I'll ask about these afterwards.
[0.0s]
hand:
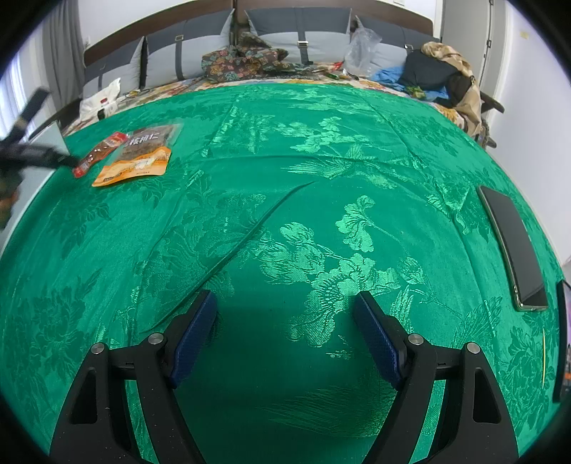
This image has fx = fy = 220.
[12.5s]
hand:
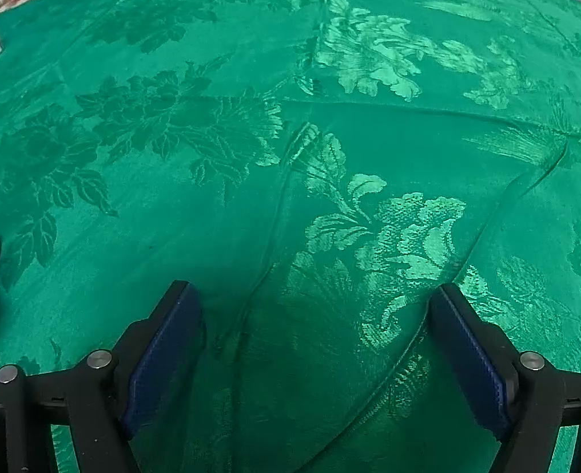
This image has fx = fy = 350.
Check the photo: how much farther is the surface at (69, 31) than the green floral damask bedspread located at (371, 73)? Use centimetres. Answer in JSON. {"value_cm": 8.7}
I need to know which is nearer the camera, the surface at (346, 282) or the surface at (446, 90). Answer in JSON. {"value": "surface at (346, 282)"}
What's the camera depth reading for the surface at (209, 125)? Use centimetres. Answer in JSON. {"value_cm": 17.3}
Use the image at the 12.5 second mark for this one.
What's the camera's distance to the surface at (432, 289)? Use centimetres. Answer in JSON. {"value_cm": 12.1}
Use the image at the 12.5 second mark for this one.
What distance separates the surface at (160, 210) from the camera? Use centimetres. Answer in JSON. {"value_cm": 14.7}
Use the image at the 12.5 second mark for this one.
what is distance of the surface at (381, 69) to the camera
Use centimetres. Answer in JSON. {"value_cm": 19.3}
